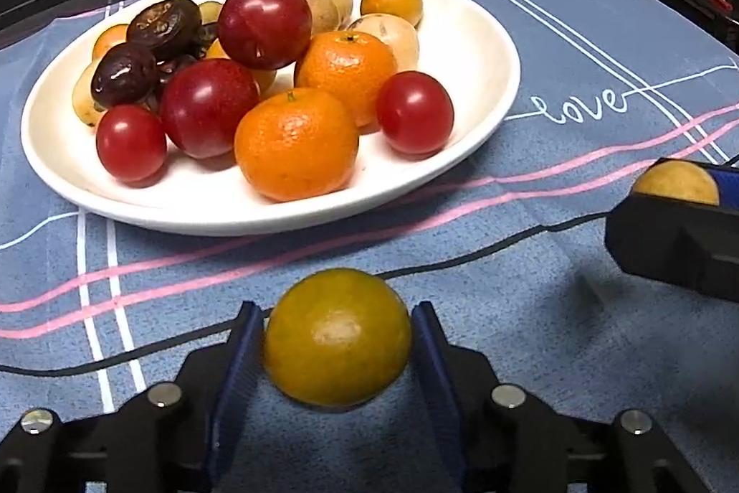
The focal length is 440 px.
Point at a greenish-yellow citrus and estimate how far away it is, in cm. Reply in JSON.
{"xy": [339, 336], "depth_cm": 10.3}
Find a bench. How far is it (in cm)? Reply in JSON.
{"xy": [586, 31], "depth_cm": 27.1}
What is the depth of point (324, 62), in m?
0.172
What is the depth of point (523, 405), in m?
0.071
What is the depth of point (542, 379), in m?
0.121
